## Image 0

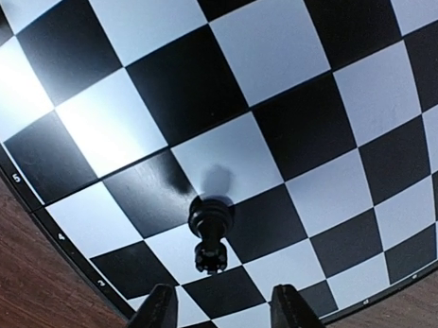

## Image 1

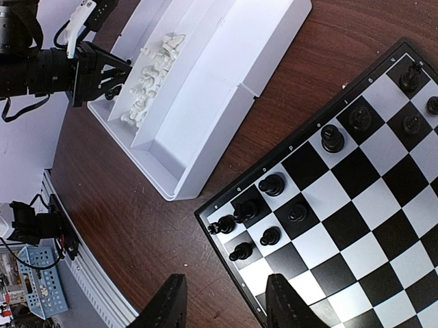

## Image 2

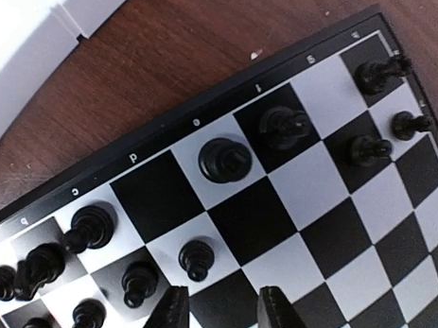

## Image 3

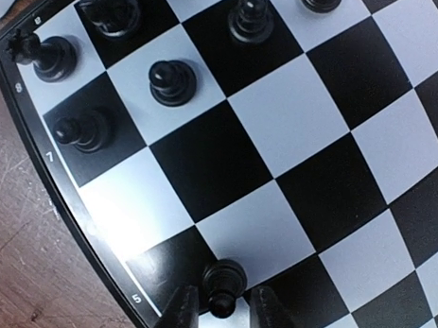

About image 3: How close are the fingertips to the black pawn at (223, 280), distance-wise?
9 millimeters.
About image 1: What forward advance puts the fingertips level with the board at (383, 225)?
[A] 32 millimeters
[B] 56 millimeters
[B] 56 millimeters
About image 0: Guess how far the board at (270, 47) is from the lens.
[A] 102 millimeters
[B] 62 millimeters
[A] 102 millimeters
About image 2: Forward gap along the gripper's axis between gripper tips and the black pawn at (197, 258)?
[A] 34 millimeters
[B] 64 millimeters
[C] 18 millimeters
[A] 34 millimeters
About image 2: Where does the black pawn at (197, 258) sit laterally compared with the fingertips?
Left 11 millimeters.
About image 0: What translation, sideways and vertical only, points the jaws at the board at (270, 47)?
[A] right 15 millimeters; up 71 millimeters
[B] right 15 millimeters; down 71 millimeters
[A] right 15 millimeters; up 71 millimeters
